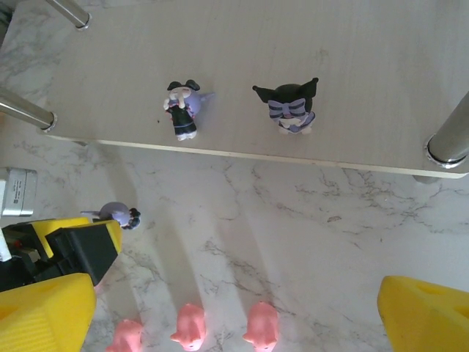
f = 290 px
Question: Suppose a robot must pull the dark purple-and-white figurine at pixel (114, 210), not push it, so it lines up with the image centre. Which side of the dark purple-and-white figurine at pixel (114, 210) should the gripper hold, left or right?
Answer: right

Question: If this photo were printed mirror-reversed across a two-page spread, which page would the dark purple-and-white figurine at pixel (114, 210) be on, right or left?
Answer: right

